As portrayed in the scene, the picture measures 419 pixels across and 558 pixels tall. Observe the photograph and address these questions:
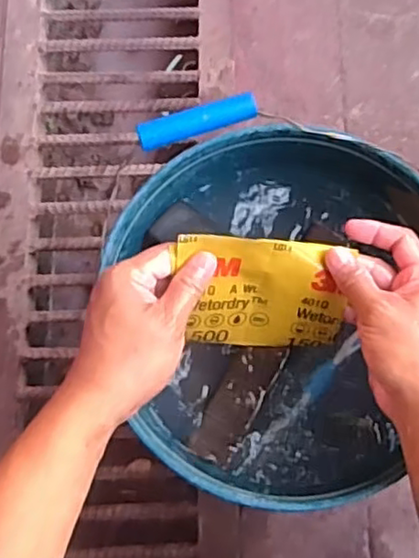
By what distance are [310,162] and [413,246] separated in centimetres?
15.2

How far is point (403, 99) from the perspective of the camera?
89.8cm

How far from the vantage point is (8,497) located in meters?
0.40

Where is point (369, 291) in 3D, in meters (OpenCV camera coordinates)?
(0.116, 0.009, 0.464)

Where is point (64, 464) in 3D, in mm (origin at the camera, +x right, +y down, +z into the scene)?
(-89, 116, 415)

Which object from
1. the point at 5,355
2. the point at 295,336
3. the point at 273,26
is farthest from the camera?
the point at 273,26

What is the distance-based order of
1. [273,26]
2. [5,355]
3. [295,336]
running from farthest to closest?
[273,26] > [5,355] > [295,336]

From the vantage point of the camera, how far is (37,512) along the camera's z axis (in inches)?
15.70

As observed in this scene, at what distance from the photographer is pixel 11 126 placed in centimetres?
92.6

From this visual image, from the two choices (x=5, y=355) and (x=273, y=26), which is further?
(x=273, y=26)

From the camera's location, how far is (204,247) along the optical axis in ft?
1.58

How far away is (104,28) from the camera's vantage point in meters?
1.10

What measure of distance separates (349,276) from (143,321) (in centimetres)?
15.4

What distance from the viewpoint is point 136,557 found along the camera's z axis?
0.79 m

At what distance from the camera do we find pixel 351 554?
76.6cm

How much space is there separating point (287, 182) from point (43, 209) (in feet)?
1.39

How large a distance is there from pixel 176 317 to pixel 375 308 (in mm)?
141

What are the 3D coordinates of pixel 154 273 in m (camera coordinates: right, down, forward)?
(-0.038, -0.004, 0.473)

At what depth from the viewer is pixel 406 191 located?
53.5cm

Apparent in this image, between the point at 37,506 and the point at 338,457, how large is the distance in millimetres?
266

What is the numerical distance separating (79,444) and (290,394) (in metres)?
0.21
